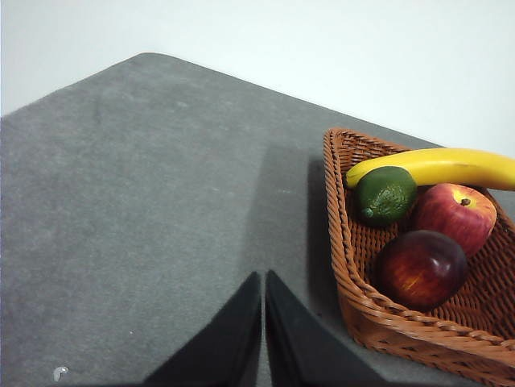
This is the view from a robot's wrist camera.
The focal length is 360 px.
To be in line with the basket at column 378, row 323, the fingertips should slide 0.07 meters right.
Measured along the approach axis, the fingertips are short of the apple at column 458, row 213 by 0.19 meters.
Aligning the TCP with the plum at column 420, row 268 requires a shift to the right.
In camera coordinates, the plum at column 420, row 268 has a depth of 0.26 meters.
Counting only the direction the gripper points, the basket at column 378, row 323 is ahead of the jaw tips by 0.07 meters.
To grasp the apple at column 458, row 213, the jaws have to slide right.
